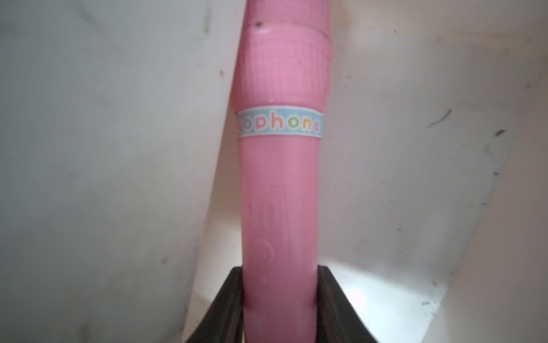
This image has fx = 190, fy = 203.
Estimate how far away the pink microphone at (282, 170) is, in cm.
7.7
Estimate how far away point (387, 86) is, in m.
0.113
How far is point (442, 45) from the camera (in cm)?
10.4
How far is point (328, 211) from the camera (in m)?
0.128
